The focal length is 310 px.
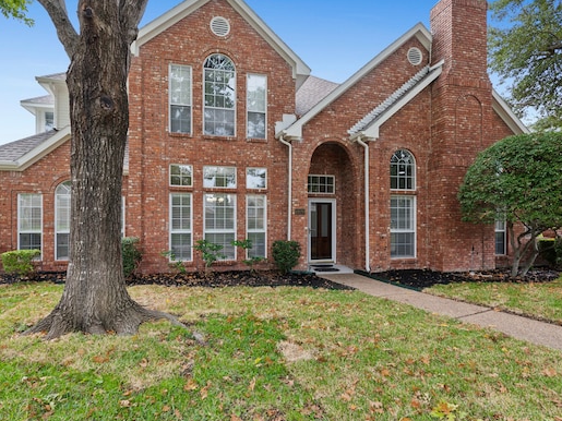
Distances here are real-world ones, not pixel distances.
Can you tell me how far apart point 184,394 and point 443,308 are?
5312 millimetres

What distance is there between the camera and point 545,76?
13141 mm

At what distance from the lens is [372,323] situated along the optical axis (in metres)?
5.10

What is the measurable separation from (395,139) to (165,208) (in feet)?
25.1

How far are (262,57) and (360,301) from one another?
8070 mm

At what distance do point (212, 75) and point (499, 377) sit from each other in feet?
32.4

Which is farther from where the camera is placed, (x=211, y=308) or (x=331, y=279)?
(x=331, y=279)

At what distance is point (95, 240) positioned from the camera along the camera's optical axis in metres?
4.49

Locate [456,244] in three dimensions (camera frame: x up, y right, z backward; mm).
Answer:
(-1101, 5597, -10093)

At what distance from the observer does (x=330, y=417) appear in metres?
2.68

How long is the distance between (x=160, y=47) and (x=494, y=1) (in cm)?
1283

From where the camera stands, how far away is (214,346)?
4.10 m

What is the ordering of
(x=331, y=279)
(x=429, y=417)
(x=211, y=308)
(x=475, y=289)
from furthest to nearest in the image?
(x=331, y=279)
(x=475, y=289)
(x=211, y=308)
(x=429, y=417)

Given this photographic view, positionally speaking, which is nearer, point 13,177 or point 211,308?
point 211,308

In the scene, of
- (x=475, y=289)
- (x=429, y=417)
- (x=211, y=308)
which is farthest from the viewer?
(x=475, y=289)

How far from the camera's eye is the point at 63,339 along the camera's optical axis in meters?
4.07

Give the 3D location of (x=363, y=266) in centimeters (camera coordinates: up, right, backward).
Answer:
(-181, 266, -1010)

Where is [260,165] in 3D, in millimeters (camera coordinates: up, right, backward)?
(1456, -677, -10101)

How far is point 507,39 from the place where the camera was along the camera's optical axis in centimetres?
1287

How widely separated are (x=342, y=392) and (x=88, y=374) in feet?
8.70

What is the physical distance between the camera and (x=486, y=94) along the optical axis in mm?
10427

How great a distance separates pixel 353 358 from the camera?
3.78 metres

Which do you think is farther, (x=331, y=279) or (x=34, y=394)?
(x=331, y=279)
